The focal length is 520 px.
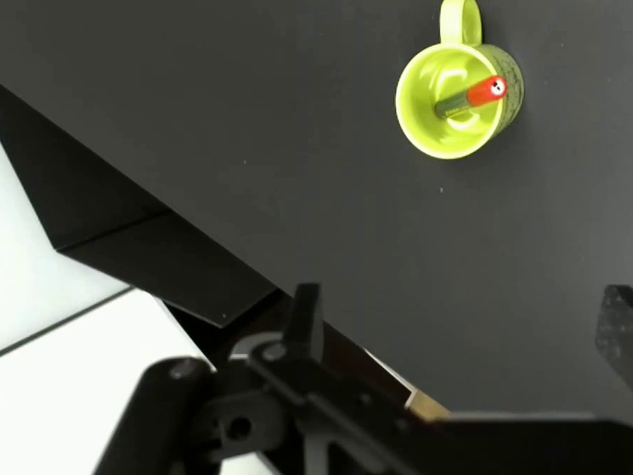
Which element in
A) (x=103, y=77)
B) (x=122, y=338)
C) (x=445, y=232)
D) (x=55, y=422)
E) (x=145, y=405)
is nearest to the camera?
(x=145, y=405)

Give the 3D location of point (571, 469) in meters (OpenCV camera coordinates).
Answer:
(0.041, 0.038, 0.080)

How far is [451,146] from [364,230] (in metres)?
0.179

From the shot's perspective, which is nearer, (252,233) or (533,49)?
(533,49)

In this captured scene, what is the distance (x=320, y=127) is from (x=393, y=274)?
184 mm

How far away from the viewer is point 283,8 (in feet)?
1.796

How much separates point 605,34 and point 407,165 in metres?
0.211

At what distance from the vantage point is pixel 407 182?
0.537 meters

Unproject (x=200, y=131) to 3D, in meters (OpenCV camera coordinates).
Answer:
(-0.144, -0.133, 0.664)

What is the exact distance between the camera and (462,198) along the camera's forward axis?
51.1 cm

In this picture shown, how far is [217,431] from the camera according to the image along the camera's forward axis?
0.114m

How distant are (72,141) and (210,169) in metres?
0.682

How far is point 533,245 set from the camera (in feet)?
1.602

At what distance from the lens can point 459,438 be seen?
0.263ft

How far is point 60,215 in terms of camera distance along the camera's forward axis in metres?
1.176

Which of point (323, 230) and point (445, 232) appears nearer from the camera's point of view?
point (445, 232)

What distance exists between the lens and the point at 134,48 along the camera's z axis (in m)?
0.673

